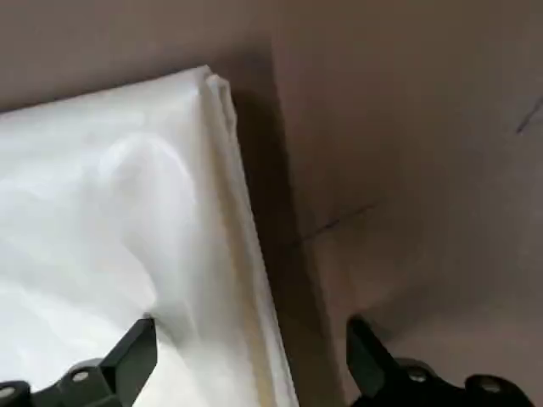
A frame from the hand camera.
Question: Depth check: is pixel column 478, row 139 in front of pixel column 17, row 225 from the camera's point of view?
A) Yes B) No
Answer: A) Yes

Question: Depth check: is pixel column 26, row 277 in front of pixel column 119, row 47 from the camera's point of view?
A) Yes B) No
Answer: B) No

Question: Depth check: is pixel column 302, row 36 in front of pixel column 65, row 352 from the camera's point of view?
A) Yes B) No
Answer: A) Yes

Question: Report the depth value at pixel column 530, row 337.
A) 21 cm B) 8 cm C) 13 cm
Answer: C) 13 cm

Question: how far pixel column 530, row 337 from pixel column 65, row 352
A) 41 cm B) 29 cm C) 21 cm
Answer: C) 21 cm

